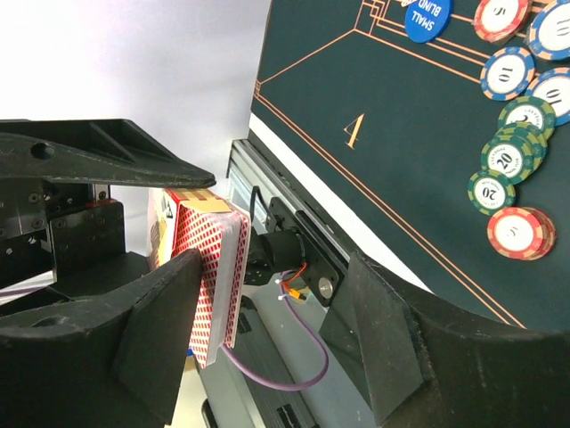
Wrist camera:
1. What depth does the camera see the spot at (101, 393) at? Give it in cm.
7 cm.
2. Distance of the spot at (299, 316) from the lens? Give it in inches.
23 in.
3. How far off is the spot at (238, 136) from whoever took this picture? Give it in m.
0.73 m.
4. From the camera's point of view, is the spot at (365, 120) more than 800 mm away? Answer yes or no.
No.
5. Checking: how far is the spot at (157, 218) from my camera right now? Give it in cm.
18 cm.
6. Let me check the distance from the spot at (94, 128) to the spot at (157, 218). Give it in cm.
5 cm.
